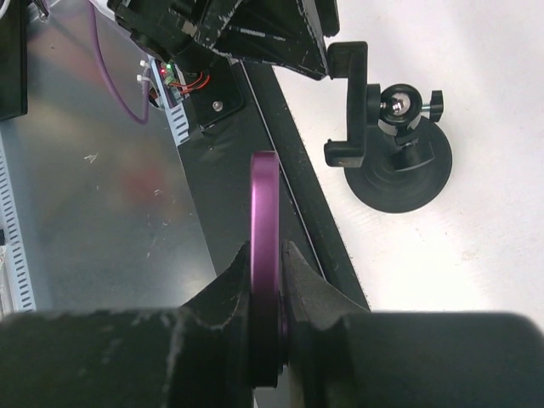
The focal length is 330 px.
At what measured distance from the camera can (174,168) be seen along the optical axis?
461 millimetres

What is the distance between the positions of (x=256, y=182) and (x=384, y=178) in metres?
0.289

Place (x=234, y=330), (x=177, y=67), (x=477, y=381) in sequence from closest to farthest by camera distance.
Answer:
(x=477, y=381)
(x=234, y=330)
(x=177, y=67)

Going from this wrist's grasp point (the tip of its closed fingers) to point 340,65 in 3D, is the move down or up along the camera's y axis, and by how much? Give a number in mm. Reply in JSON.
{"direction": "up", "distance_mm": 108}

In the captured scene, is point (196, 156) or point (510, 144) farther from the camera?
point (196, 156)

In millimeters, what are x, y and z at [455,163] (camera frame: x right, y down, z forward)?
(193, -47, 349)

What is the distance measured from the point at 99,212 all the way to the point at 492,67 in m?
0.540

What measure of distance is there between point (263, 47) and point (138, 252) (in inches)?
14.36

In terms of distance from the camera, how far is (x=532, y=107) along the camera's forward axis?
32.9 centimetres

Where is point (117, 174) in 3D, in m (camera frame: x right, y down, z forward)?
(-0.233, -0.050, 0.494)

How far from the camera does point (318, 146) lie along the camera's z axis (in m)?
0.400

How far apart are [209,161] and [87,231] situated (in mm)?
234

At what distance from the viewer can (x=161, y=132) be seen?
1.553 feet

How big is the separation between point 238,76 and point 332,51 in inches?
10.26

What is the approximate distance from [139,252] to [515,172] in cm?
46.6

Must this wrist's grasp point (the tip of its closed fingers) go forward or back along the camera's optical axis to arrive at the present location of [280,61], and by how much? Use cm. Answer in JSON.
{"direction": "forward", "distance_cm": 5.9}

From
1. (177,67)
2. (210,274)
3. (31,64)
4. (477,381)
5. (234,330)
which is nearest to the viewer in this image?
(477,381)

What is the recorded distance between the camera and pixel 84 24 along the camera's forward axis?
547 mm

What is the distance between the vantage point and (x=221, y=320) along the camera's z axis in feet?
0.224

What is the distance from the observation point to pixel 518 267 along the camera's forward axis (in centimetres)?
32.2

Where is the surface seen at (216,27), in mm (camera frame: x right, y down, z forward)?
(-29, -94, 171)

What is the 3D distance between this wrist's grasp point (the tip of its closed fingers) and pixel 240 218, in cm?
27.4

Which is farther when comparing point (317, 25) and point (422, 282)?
point (422, 282)

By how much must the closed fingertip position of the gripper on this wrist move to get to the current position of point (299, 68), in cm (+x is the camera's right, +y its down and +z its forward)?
(1.8, -10.7, 6.3)

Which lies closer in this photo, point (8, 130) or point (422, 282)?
point (422, 282)

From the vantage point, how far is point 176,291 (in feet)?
1.460

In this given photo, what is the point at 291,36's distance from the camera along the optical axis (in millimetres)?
188
